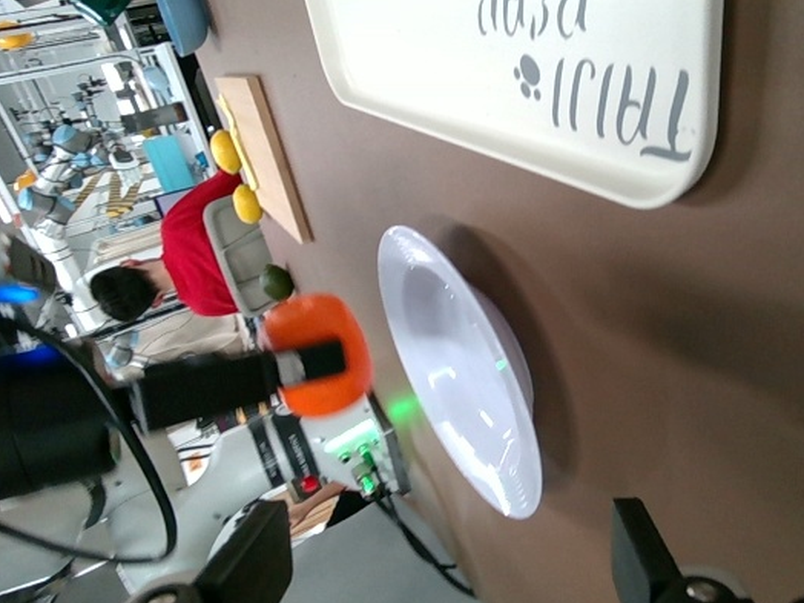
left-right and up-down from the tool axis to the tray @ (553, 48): 3.7 cm to the right and 15.0 cm up
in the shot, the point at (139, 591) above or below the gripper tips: below
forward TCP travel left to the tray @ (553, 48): 9.3 cm
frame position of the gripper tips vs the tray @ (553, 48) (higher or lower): lower
